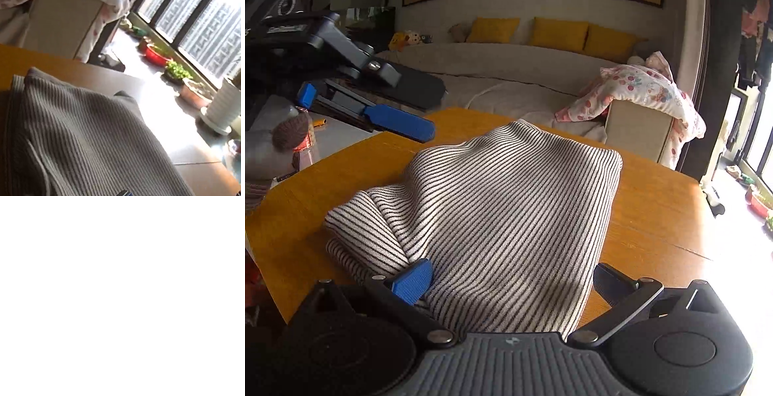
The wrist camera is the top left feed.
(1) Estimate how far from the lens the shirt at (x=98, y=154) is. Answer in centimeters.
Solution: 24.5
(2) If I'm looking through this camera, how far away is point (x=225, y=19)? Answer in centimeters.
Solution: 266.9
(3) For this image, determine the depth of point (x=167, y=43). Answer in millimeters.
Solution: 3227
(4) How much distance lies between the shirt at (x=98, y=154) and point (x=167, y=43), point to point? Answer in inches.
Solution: 123.2
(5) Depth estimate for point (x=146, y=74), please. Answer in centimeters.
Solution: 247.6
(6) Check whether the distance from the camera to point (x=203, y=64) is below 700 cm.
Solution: yes
